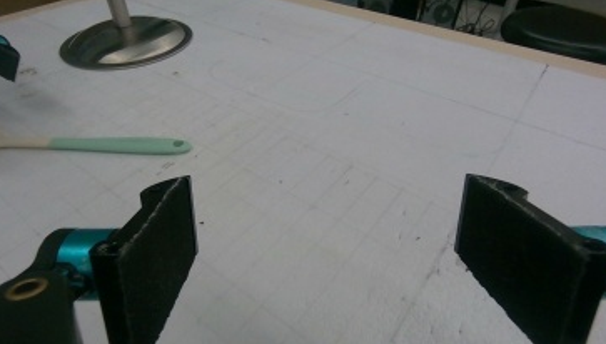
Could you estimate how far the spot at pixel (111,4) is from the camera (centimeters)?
Approximately 39.1 cm
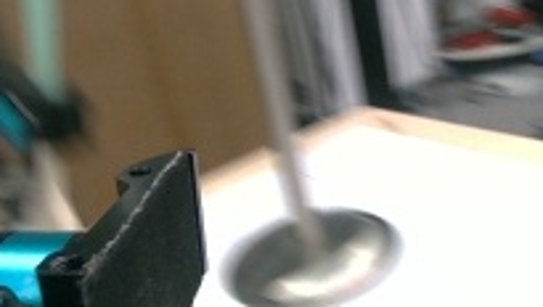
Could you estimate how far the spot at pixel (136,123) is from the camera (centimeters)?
Approximately 182.9 cm
